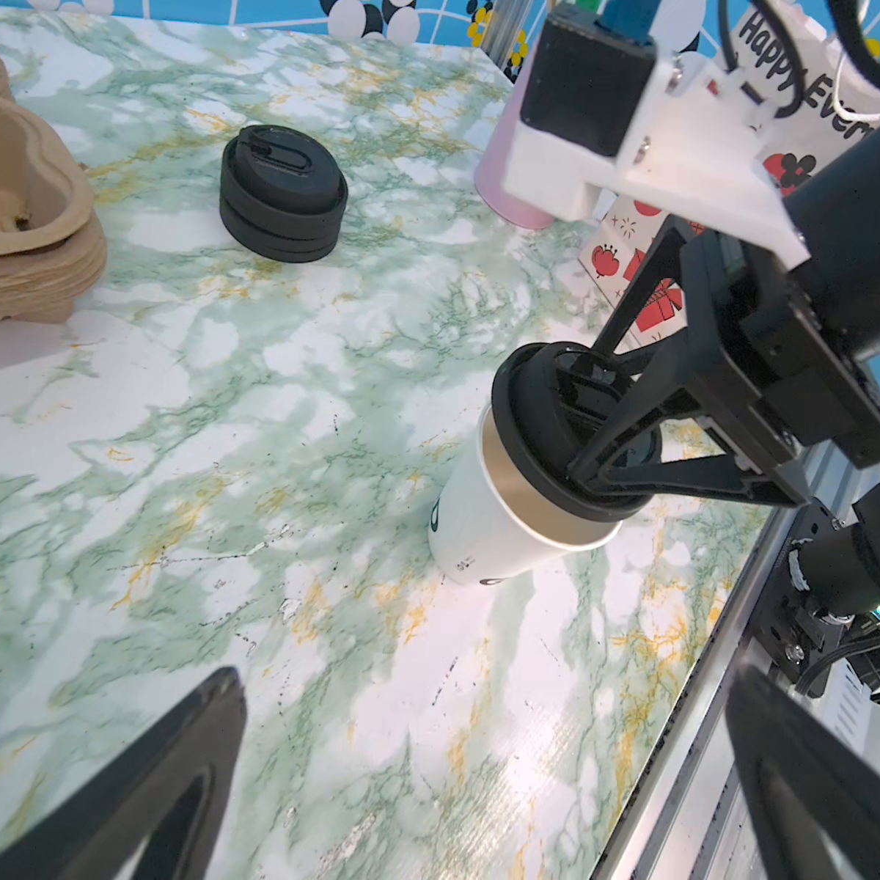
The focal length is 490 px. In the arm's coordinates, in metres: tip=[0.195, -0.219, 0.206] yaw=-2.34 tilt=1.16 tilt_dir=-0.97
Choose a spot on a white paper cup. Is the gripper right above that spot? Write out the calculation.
White paper cup: at (499, 529)
Where the gripper would land: (307, 766)
Error right in the picture ≈ 0.057 m
Error up in the picture ≈ 0.082 m
Picture right, in the arm's axes = (cos(yaw), sin(yaw)) = (cos(-2.34), sin(-2.34)) = (-0.696, -0.718)
Picture up, in the arm's axes = (-sin(yaw), cos(yaw)) = (0.718, -0.696)
Move = error right × picture right + error up × picture up = 0.057 × (-0.696, -0.718) + 0.082 × (0.718, -0.696) = (0.019, -0.098) m
Goal = tip + move = (0.195, -0.219) + (0.019, -0.098) = (0.214, -0.317) m
Length of the move = √(0.019² + (-0.098)²) = 0.100 m
Lined up (within 0.02 m)? 0.100 ≥ 0.02, so no
